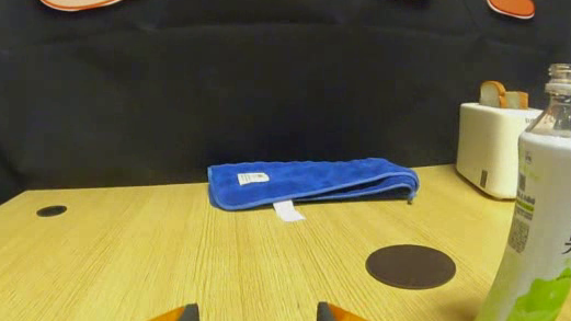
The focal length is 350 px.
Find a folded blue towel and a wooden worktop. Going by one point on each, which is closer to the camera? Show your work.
Folded blue towel: pixel (312, 182), depth ≈ 57.1 cm
Wooden worktop: pixel (79, 267), depth ≈ 35.5 cm
Compare the depths: 35.5 < 57.1
Closer to the camera: wooden worktop
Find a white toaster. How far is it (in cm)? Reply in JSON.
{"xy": [489, 147], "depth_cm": 46.9}
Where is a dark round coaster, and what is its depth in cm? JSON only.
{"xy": [410, 267], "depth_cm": 32.6}
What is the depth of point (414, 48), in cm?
56.7
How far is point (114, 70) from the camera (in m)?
0.590
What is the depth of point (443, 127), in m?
0.622
